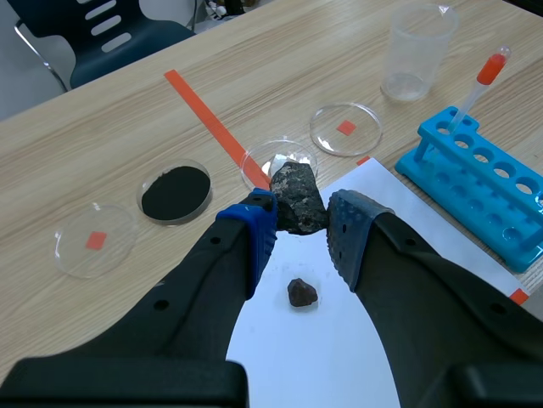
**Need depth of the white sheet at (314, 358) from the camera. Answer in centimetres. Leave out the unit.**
29

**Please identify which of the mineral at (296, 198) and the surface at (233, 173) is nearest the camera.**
mineral at (296, 198)

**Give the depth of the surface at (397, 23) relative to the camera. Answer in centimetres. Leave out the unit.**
41

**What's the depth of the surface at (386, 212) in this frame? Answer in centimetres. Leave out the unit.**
12

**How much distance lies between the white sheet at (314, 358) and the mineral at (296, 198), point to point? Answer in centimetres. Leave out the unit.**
19

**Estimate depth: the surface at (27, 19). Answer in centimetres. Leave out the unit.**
90

